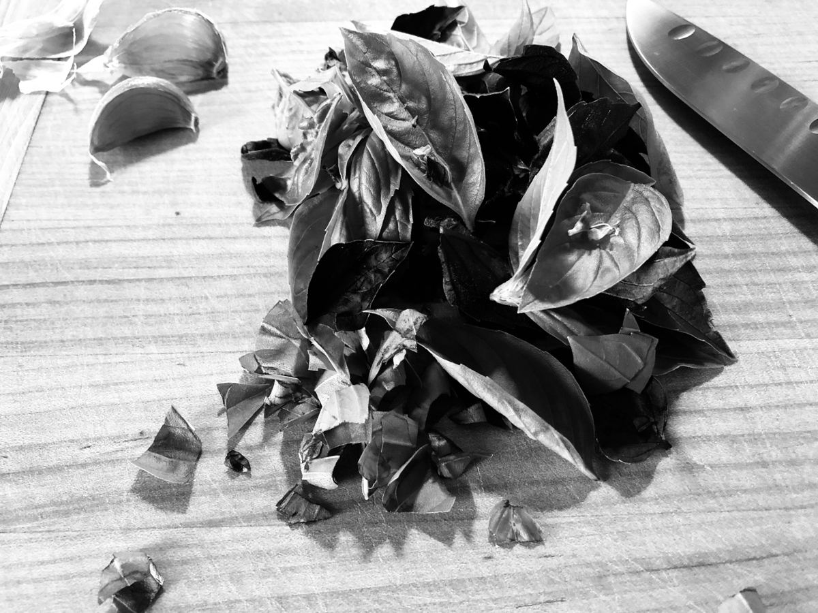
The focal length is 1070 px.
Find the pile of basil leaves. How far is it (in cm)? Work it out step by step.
Position in the image: (465, 257)
Endpoints: (449, 506), (461, 7)
Apparent span = √((461 − 449)² + (506 − 7)²) = 499 px
Real span ≈ 13.0 cm
Distance = focal length × real span / apparent span = 1070 × 13.0 / 499 = 27.9 cm
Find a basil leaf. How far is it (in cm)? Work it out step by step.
Position in the image: (537, 208)
Endpoints: (504, 303), (560, 89)
Apparent span = √((560 − 504)² + (303 − 89)²) = 221 px
Real span ≈ 5.4 cm
Distance = focal length × real span / apparent span = 1070 × 5.4 / 221 = 26.1 cm
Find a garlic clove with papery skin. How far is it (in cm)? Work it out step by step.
Position in the image: (170, 48)
Endpoints: (106, 50), (225, 45)
Apparent span = √((225 − 106)² + (50 − 45)²) = 119 px
Real span ≈ 3.8 cm
Distance = focal length × real span / apparent span = 1070 × 3.8 / 119 = 34.2 cm
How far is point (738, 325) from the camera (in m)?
0.306
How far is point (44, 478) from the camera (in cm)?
27.8
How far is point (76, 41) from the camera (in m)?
0.352
